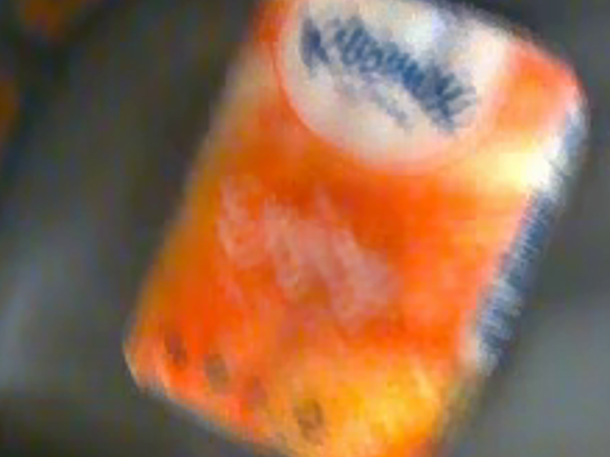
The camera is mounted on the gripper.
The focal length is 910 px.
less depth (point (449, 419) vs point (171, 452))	point (449, 419)
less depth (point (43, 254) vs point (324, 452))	point (324, 452)
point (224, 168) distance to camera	14.4 cm
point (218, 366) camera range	14.2 cm
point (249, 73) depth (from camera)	14.5 cm
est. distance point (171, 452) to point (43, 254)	4.7 cm
